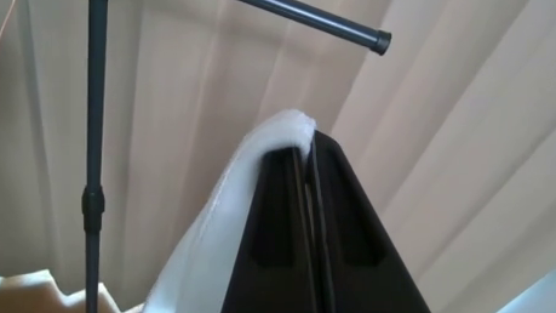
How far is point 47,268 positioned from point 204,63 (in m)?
0.990

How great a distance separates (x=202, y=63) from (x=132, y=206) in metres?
0.427

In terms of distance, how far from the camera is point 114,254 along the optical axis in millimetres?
1116

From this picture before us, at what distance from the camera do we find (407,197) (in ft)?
2.745

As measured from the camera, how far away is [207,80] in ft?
2.583

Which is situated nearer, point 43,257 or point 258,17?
point 258,17

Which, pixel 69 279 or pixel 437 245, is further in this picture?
pixel 69 279

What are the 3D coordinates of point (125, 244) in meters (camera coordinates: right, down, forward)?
(-0.417, 0.242, 1.070)

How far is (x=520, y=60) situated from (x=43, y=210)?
119.5 cm

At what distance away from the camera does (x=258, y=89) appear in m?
0.769

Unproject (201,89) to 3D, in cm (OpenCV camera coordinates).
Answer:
(-15.4, -13.6, 80.2)

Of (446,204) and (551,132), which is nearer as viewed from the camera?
(551,132)

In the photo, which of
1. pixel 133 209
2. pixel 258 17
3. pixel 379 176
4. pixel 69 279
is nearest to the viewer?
pixel 258 17

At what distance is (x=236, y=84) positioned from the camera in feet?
2.545

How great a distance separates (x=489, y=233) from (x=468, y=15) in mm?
483

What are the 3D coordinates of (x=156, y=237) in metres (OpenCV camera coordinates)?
(-0.335, 0.224, 1.086)

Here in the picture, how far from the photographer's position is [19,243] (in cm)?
118.2

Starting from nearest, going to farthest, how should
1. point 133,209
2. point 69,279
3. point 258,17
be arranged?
1. point 258,17
2. point 133,209
3. point 69,279

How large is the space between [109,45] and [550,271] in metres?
1.045

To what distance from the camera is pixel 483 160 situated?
2.468ft

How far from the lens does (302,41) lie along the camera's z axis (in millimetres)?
699

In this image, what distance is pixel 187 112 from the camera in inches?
32.97

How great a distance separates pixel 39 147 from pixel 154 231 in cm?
35.1
